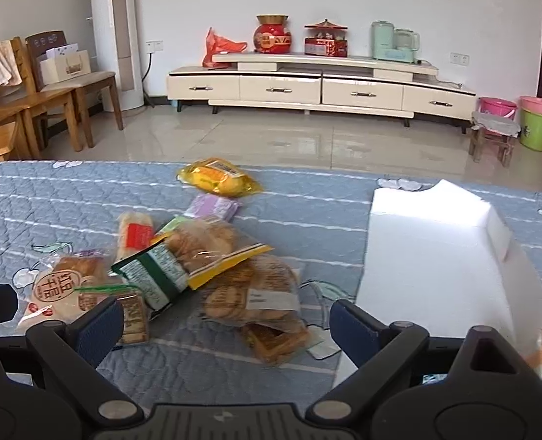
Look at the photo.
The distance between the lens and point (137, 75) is two hundred fifty-six centimetres.
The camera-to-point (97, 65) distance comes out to two hundred forty-one centimetres.
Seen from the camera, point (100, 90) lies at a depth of two hundred fifty-four centimetres.
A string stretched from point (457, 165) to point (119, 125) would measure two hundred thirteen centimetres.
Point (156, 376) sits twenty-four centimetres from the camera.
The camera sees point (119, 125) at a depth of two hundred twenty-seven centimetres.
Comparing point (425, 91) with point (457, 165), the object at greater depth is point (425, 91).
